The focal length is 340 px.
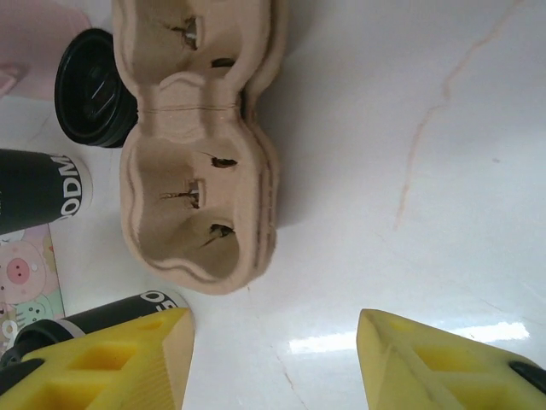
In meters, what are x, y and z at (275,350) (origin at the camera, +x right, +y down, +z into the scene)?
(0.003, 0.113, 0.260)

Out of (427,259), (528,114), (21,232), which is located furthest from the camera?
(21,232)

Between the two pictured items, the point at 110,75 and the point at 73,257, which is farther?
the point at 73,257

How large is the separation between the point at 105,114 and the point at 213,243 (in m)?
0.151

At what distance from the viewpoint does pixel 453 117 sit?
7.14 inches

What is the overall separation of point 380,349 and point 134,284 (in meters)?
0.306

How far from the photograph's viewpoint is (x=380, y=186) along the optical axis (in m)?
0.205

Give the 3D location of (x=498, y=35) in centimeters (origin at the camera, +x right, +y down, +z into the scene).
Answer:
(11.4, -8.5, 16.7)

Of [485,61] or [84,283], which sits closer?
[485,61]

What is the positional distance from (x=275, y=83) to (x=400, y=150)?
96 mm

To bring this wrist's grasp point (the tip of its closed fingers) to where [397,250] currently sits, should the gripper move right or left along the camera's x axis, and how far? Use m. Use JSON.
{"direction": "right", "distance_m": 0.076}

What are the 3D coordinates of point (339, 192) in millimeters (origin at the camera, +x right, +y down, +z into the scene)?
(44, -8, 218)

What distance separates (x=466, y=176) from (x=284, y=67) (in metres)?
0.131

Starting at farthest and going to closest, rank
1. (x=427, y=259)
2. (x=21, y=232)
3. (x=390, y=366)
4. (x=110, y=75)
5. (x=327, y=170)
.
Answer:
(x=21, y=232) → (x=110, y=75) → (x=327, y=170) → (x=427, y=259) → (x=390, y=366)

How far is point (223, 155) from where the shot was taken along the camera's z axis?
210 mm

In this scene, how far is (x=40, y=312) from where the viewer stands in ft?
1.238

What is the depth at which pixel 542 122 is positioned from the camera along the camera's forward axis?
164mm

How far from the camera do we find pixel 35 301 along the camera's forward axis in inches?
14.75

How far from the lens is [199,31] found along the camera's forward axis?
0.219 metres

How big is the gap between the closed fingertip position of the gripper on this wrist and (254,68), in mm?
125

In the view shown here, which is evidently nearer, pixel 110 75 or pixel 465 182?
pixel 465 182

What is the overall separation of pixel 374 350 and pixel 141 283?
11.51 inches

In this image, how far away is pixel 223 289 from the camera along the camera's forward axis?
0.615 feet

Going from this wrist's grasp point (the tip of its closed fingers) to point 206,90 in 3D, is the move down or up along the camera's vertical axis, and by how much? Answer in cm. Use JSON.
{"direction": "up", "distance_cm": 9.4}

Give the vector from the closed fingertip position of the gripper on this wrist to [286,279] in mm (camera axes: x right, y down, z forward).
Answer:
(10, 21, 152)

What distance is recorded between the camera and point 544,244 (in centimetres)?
16.9

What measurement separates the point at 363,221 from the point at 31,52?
291 millimetres
